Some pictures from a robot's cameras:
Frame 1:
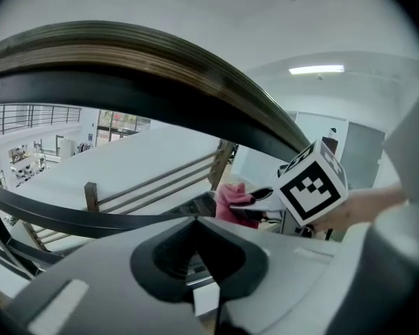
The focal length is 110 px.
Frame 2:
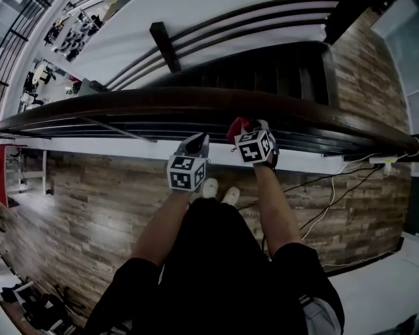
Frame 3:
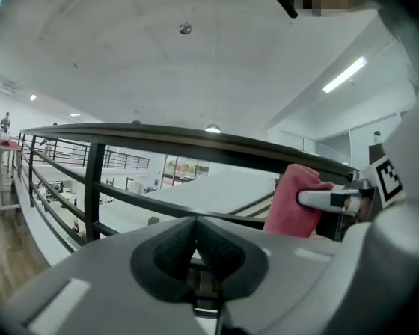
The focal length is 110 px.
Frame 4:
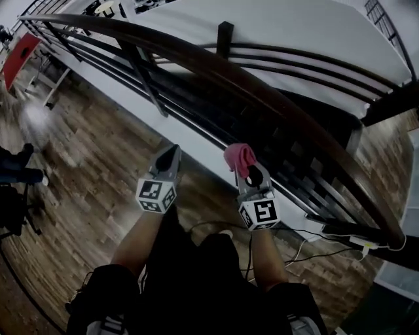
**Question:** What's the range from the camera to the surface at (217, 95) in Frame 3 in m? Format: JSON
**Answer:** {"answer_m": 3.28}

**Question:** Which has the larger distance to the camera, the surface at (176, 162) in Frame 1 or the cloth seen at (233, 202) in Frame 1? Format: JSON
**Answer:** {"answer": "surface at (176, 162) in Frame 1"}

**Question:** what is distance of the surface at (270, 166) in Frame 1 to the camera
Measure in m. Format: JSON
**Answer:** {"answer_m": 2.89}

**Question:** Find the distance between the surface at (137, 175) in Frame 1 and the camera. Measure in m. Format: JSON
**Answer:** {"answer_m": 1.34}

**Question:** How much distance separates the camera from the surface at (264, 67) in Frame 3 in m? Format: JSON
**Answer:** {"answer_m": 1.95}

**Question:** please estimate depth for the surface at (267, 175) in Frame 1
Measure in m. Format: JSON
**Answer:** {"answer_m": 2.93}

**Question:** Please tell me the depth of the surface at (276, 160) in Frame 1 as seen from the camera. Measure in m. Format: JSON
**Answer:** {"answer_m": 2.80}

